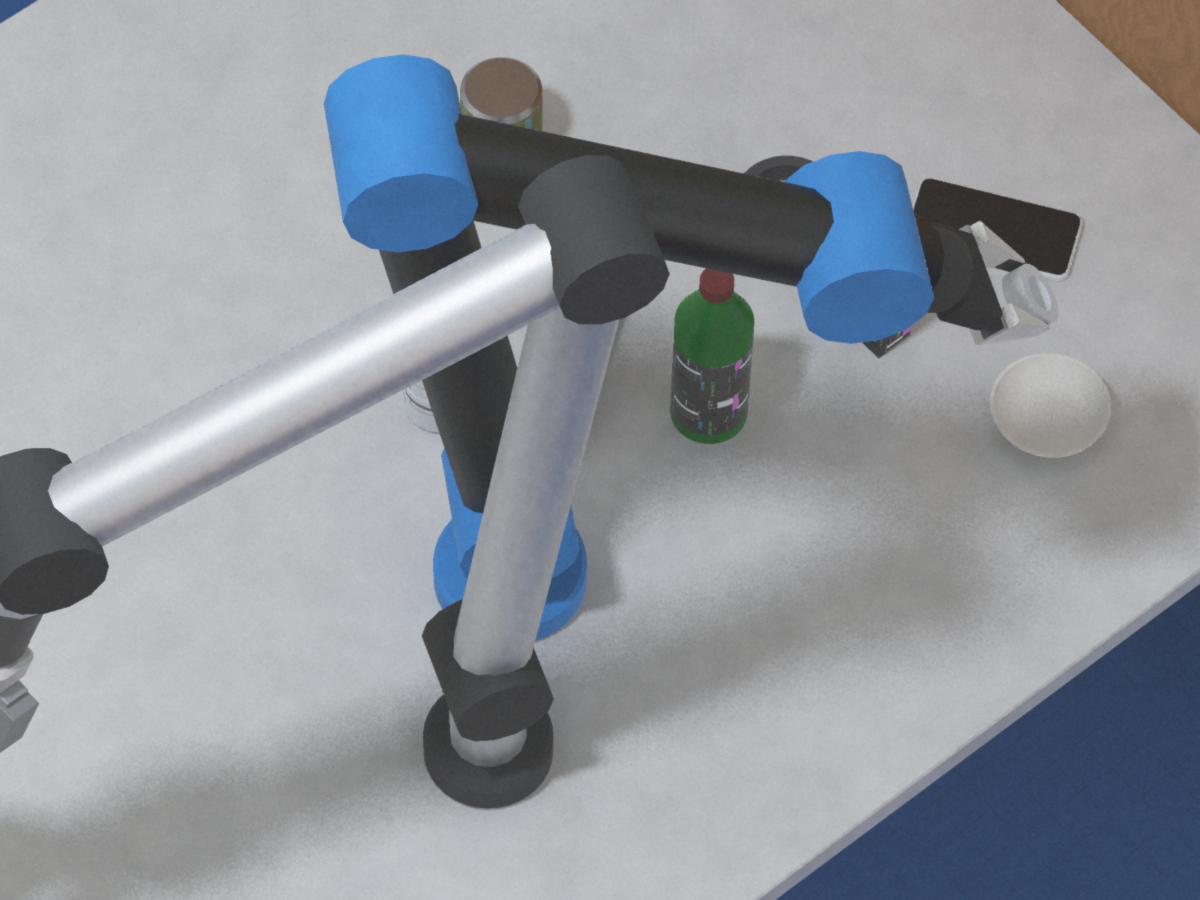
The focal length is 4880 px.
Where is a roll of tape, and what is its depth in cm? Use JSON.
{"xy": [1030, 293], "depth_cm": 395.7}
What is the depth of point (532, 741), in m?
4.110
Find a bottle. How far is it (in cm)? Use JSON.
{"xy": [711, 361], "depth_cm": 419.3}
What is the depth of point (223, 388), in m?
3.542
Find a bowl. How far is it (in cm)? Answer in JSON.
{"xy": [1050, 405], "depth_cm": 432.9}
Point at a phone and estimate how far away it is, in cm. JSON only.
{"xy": [1007, 218], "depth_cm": 442.9}
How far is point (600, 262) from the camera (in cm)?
347.3
